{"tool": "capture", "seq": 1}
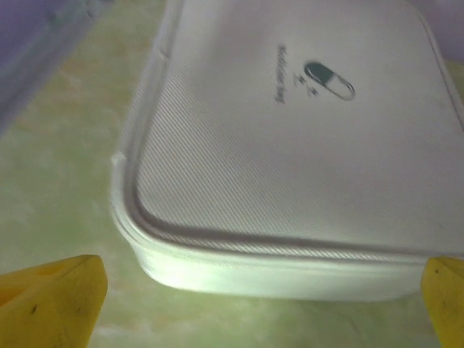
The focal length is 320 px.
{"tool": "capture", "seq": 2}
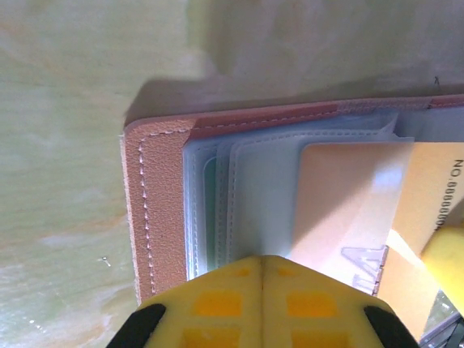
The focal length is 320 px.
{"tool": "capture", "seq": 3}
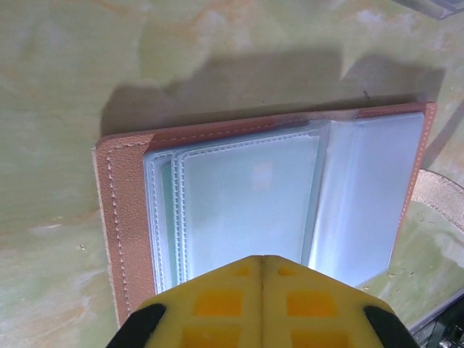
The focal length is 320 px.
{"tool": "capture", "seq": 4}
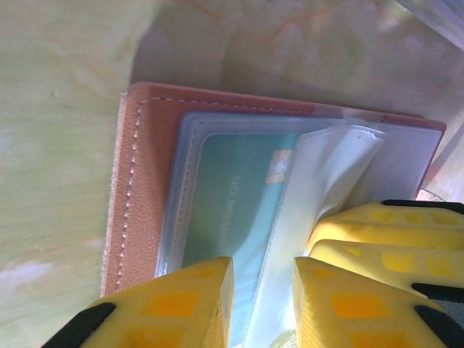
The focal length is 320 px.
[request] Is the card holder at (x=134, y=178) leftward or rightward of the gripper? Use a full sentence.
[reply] With respect to the fingers, the card holder at (x=134, y=178) is located on the left.
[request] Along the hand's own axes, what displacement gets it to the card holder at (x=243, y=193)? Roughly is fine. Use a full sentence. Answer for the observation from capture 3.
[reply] To land the fingertips on the card holder at (x=243, y=193), translate the gripper 1 centimetre to the left, 1 centimetre up and 2 centimetres forward.
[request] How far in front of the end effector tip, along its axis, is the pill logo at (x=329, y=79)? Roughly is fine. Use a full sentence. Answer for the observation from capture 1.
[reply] In the gripper's forward direction, the gap from the tips to the pill logo at (x=329, y=79) measures 15 centimetres.
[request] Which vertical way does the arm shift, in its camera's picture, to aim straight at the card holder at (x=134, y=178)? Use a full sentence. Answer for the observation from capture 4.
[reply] Judging by the wrist camera, the tool tip reaches alignment with the card holder at (x=134, y=178) by moving up.
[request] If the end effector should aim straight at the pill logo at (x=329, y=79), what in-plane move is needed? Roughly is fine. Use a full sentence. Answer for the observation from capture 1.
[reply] To aim the arm at the pill logo at (x=329, y=79), jog it 5 centimetres to the right and 1 centimetre up.
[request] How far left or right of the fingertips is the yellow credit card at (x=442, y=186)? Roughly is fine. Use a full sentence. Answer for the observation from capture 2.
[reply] The lateral shift required before the jaws line up with the yellow credit card at (x=442, y=186) is 5 centimetres to the right.
